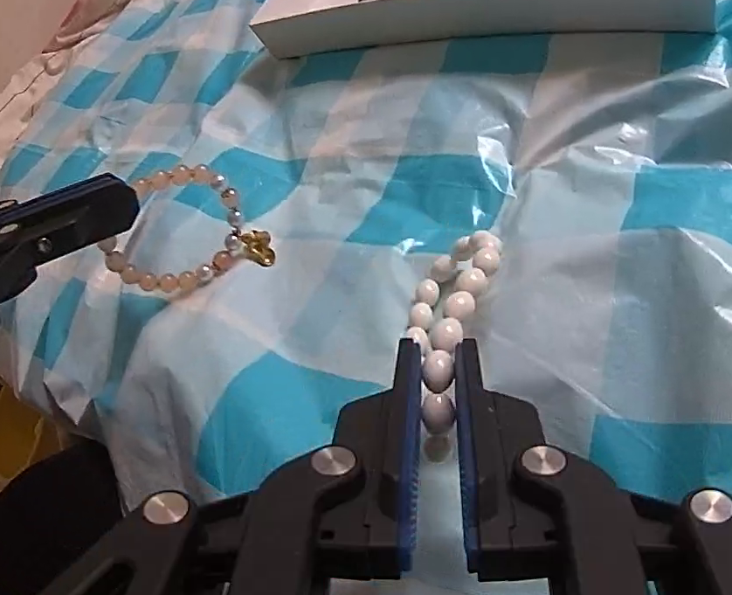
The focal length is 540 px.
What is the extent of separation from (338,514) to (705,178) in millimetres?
170

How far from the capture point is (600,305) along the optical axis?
0.144 meters

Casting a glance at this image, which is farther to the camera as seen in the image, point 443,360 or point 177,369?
point 177,369

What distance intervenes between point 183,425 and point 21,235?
8.2 centimetres

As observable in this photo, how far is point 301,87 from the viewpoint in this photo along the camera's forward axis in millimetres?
314

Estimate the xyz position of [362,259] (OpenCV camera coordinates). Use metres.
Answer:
(-0.002, -0.014, 0.205)

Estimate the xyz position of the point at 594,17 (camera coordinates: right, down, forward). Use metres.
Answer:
(0.107, -0.133, 0.214)

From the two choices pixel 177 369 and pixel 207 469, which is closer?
pixel 207 469

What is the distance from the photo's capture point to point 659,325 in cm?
12.9

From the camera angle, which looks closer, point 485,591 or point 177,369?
point 485,591

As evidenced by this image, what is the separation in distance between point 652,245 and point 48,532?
0.877 feet

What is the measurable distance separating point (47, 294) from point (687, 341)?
0.370 metres

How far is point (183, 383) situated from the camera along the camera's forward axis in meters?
0.179

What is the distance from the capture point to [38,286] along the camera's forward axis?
33.7 cm

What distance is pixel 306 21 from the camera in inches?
11.91

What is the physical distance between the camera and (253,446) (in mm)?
158

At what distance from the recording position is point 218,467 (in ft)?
0.516
